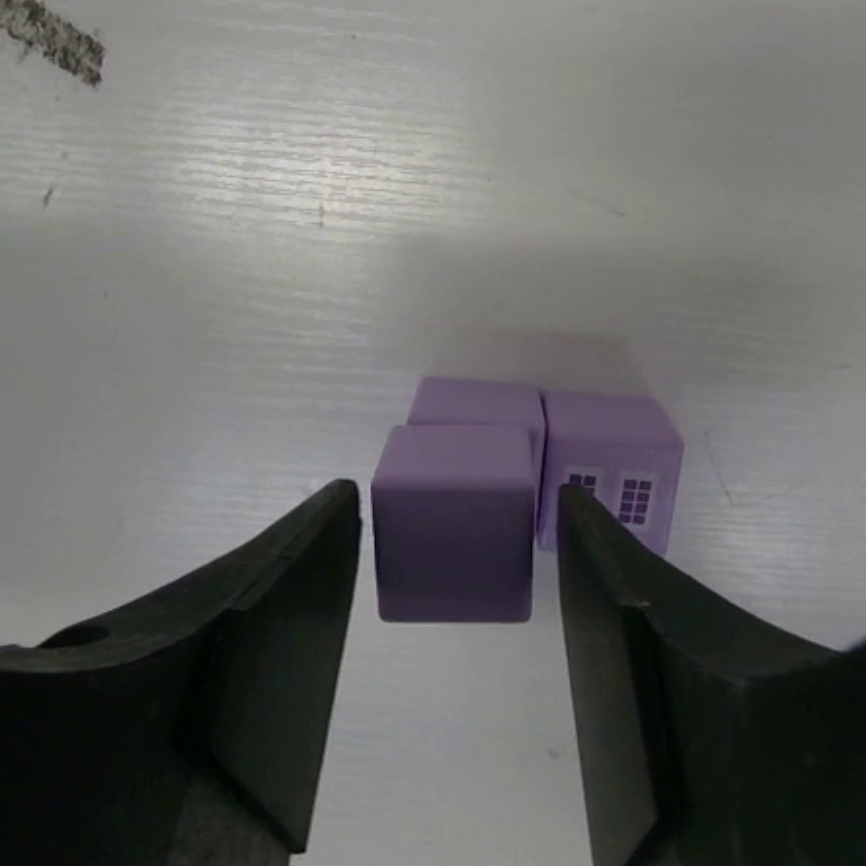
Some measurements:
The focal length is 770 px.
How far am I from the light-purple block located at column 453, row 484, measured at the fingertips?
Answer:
0.015 m
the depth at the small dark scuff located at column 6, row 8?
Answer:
0.168 m
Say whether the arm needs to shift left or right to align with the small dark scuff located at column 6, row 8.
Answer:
left
